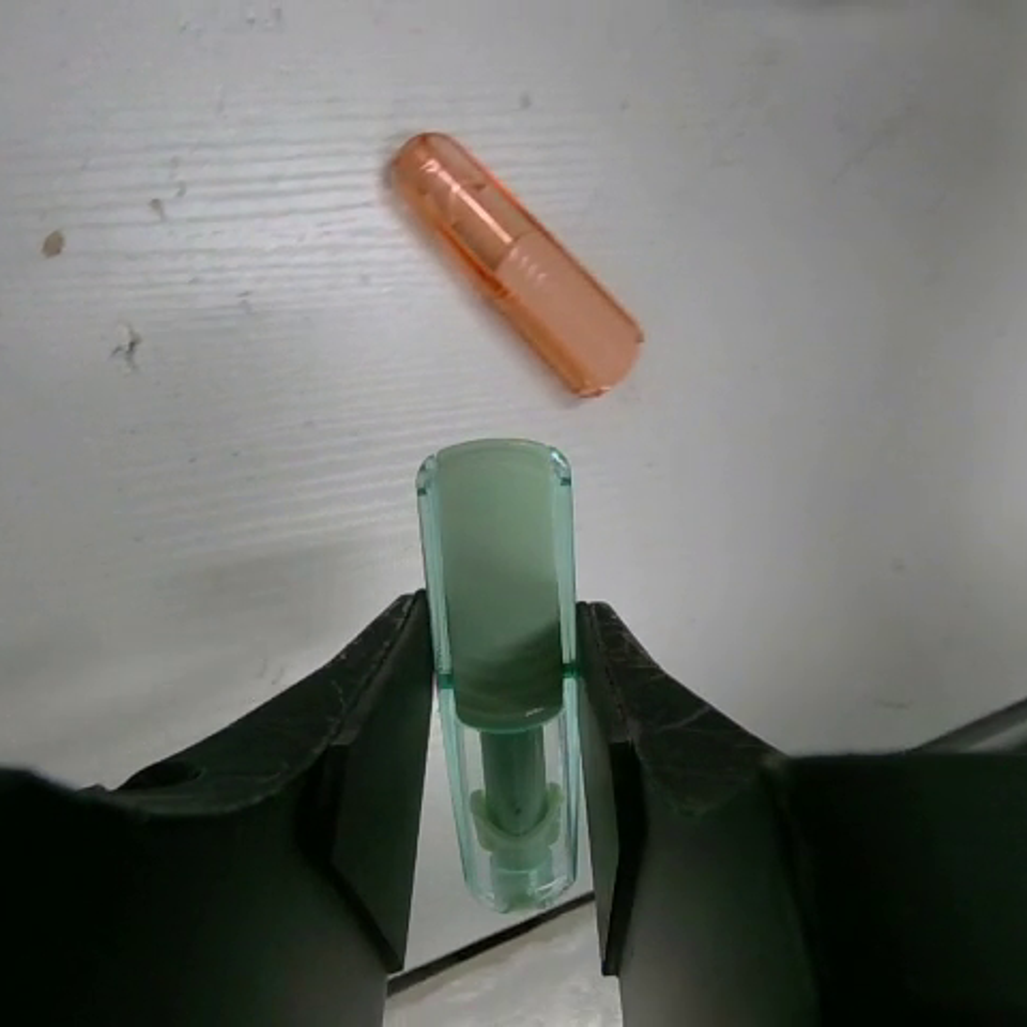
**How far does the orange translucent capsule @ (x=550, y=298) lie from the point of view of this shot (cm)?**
Depth: 23.1 centimetres.

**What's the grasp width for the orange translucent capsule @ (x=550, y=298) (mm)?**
Roughly 25 millimetres.

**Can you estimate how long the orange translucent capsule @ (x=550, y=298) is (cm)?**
Roughly 8.5 centimetres at its longest.

